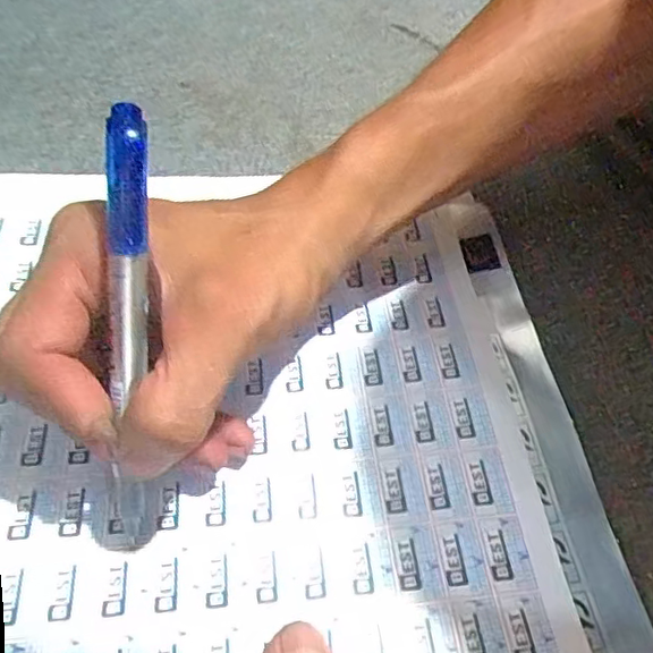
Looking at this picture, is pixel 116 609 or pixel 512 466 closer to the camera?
pixel 116 609

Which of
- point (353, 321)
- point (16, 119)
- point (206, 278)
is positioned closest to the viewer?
point (206, 278)

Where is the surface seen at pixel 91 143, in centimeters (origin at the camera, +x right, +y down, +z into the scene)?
(-11.4, -8.8, 32.1)

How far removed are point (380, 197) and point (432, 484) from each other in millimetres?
101

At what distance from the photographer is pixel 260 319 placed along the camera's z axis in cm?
18.4

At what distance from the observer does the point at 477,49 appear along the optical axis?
9.55 inches

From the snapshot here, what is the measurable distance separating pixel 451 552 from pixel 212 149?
22.3 centimetres

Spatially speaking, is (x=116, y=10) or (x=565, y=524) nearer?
(x=565, y=524)

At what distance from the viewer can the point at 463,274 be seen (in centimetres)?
29.0

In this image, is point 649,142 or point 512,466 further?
point 649,142

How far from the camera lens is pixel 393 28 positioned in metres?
0.433

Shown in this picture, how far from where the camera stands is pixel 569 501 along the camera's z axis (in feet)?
0.756

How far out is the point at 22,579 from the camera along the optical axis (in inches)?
7.76

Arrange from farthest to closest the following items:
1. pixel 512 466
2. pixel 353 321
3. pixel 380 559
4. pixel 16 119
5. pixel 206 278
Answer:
pixel 16 119 > pixel 353 321 > pixel 512 466 > pixel 380 559 > pixel 206 278

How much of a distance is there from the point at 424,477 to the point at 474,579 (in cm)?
3.7

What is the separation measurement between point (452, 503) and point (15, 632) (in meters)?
0.139

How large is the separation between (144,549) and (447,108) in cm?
17.9

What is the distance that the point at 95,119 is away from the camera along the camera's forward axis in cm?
33.5

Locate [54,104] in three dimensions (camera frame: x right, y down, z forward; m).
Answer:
(-0.138, -0.113, 0.339)

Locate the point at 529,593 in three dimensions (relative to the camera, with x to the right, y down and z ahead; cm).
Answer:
(6.4, 8.4, 20.9)

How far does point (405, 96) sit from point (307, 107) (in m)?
0.135

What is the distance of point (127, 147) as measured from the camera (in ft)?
0.586

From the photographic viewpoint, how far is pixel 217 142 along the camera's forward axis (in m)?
0.338
